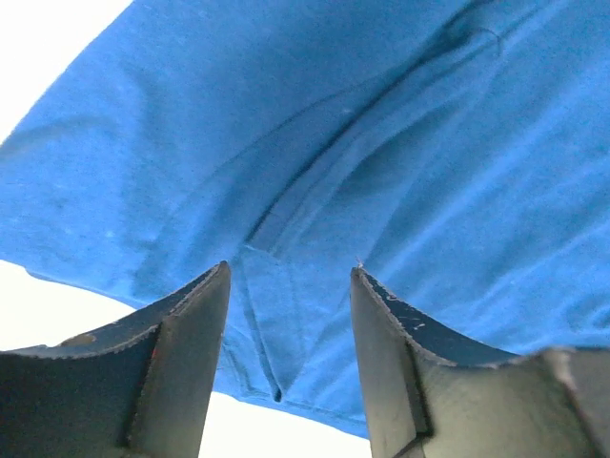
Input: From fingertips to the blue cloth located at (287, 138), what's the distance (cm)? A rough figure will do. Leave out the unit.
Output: 6
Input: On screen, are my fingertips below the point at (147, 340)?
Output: no
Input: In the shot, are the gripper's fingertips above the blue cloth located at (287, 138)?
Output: no
